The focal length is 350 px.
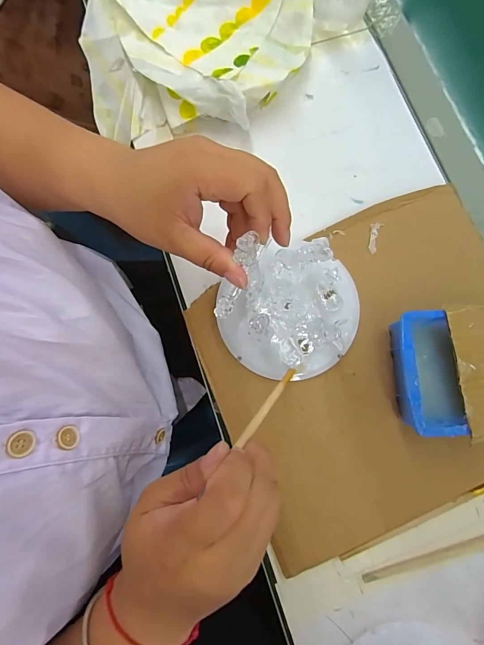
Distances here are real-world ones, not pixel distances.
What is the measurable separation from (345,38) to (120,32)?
24.5 centimetres

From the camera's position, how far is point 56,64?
61.5cm

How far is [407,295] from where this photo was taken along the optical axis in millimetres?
336

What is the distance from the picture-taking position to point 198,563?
174mm

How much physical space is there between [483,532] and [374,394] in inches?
5.60

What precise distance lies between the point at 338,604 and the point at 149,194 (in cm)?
35.0

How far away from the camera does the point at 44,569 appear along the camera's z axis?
19.6cm

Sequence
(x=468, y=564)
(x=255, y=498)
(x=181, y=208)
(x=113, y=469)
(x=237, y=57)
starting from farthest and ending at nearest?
(x=237, y=57) > (x=468, y=564) > (x=113, y=469) > (x=181, y=208) > (x=255, y=498)

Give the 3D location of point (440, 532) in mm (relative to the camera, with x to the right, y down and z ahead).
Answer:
(171, 178, 304)

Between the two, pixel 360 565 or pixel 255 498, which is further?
pixel 360 565

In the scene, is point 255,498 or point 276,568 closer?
point 255,498

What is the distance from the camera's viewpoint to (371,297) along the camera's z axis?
0.336 metres

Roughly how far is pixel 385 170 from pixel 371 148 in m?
0.029

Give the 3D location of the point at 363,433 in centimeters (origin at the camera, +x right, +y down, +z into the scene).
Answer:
(11.0, 9.9, 31.8)

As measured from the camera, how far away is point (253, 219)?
212 millimetres

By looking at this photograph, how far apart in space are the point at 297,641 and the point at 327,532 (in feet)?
0.291

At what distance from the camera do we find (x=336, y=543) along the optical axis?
0.304m

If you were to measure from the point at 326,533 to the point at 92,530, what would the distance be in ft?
0.610

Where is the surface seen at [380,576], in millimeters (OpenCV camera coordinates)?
(116, 209, 300)

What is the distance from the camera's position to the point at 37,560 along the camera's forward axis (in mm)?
191

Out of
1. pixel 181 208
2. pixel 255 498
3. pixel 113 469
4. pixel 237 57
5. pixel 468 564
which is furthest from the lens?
pixel 237 57

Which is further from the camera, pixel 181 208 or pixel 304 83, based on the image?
pixel 304 83

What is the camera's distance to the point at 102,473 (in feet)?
0.768
